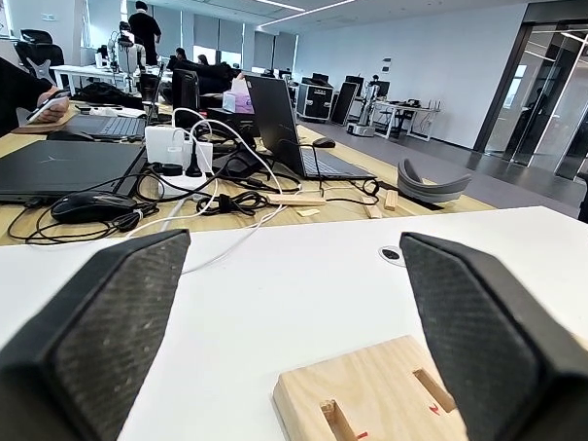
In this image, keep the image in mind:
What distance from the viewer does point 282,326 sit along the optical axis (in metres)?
0.30

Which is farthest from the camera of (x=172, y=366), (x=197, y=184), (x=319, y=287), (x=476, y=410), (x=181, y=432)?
(x=197, y=184)

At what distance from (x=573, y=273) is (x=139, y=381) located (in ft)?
2.17

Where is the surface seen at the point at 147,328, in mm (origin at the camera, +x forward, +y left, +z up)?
(73, 37, -27)

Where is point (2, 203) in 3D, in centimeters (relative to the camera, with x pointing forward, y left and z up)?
(44.8, 44.4, 2.5)

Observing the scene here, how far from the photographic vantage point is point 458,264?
0.224 ft

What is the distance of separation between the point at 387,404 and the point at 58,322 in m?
0.22

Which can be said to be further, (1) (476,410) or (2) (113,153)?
(2) (113,153)

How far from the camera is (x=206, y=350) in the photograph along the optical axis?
0.26m

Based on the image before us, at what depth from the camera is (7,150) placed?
66.6 centimetres

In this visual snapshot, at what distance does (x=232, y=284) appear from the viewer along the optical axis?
1.129 ft

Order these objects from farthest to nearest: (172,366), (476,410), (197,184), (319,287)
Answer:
1. (197,184)
2. (319,287)
3. (172,366)
4. (476,410)

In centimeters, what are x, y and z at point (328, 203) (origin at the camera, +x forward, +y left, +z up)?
(65.0, -7.5, 3.7)

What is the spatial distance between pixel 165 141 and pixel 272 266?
392mm

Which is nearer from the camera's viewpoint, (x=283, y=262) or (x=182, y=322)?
(x=182, y=322)

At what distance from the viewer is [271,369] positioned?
0.25 meters

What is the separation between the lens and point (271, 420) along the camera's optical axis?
0.21m

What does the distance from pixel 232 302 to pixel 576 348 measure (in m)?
0.30

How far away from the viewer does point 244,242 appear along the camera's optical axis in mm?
432

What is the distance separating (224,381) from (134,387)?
19.2cm

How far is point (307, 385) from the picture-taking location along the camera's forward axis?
21.4 centimetres

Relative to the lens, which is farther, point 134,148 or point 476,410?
point 134,148

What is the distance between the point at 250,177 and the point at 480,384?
704 millimetres
